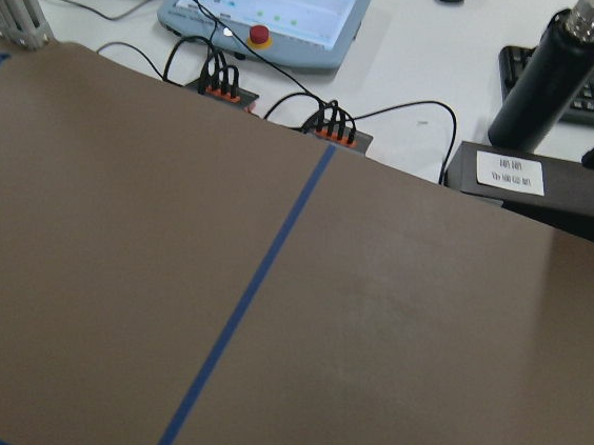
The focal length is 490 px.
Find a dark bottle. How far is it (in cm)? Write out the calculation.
Position in the image: (556, 75)
Edge pixels: (532, 55), (582, 84)
Apparent size = √((582 − 532)² + (84 − 55)²) = 58 px
Actual size ≈ 6.2 cm
Distance from the camera = focal length × actual size ÷ apparent size = 490 × 6.2 ÷ 58 = 52.4 cm
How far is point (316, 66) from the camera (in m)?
0.676
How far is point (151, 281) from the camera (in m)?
0.440
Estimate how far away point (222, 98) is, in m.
0.621
